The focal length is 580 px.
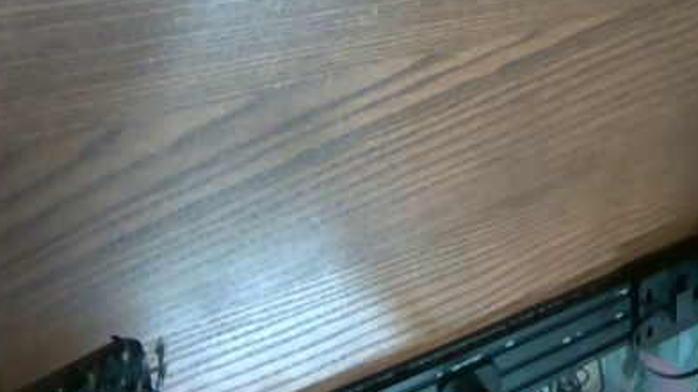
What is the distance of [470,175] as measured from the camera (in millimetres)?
379

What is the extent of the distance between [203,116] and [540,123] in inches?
8.52

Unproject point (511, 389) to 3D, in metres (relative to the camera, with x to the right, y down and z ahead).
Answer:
(0.122, 0.144, 0.424)

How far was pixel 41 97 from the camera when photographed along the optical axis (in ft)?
0.97

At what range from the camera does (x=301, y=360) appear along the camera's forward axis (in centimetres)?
38.5

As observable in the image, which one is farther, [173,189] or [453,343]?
[453,343]

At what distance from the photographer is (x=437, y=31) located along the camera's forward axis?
340mm

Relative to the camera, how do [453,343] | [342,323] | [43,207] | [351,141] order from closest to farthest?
[43,207] → [351,141] → [342,323] → [453,343]

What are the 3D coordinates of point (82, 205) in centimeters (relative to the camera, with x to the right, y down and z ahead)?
(-13.3, 0.4, 31.7)

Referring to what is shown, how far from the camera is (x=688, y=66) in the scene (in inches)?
15.96

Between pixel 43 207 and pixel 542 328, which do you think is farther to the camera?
pixel 542 328

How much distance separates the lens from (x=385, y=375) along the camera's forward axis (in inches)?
15.81

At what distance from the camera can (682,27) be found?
1.288ft

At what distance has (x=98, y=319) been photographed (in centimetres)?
33.8

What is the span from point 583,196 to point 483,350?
5.27 inches

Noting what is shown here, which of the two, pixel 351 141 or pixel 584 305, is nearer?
pixel 351 141

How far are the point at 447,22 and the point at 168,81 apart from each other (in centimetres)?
16.0

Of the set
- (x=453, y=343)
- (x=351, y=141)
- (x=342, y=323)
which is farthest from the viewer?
(x=453, y=343)

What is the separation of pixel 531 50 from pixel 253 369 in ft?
0.88

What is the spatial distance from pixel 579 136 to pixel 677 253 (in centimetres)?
14.5

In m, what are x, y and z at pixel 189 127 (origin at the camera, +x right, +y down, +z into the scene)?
(-0.082, -0.037, 0.319)

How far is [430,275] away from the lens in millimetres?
393

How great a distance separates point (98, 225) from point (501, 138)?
0.794ft
